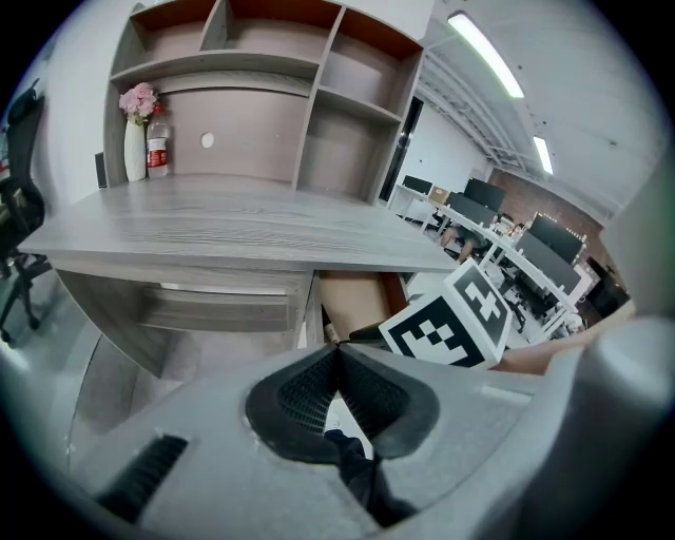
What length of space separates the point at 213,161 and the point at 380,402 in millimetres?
659

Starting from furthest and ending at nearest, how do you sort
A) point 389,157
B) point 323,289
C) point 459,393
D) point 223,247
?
point 389,157 > point 323,289 > point 223,247 > point 459,393

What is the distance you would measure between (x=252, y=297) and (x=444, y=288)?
24.5 centimetres

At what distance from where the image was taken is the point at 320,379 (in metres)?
0.081

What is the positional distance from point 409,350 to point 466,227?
2.517 meters

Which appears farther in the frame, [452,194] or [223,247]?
[452,194]

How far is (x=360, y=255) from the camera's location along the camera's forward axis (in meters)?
0.205

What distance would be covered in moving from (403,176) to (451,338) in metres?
4.004

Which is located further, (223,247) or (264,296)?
(264,296)

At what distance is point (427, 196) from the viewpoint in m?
2.391

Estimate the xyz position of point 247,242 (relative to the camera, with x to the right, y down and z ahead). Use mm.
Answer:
(-101, -29, 163)

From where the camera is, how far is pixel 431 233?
3257 mm

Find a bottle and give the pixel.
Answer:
(158, 147)

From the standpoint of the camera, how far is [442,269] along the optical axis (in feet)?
0.836

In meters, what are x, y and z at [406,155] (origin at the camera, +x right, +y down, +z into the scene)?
(1.502, -2.470, 2.898)

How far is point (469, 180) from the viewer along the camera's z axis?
1807 mm

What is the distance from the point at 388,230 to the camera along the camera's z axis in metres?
0.326

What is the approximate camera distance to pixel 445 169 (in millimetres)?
3203
